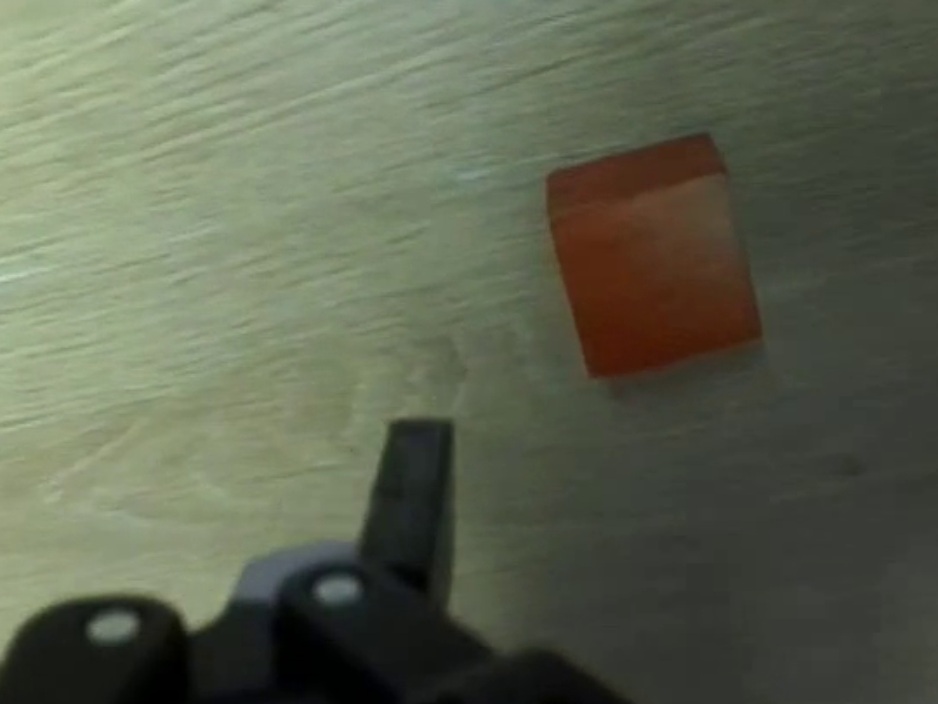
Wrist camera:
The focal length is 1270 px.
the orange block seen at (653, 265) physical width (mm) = 38
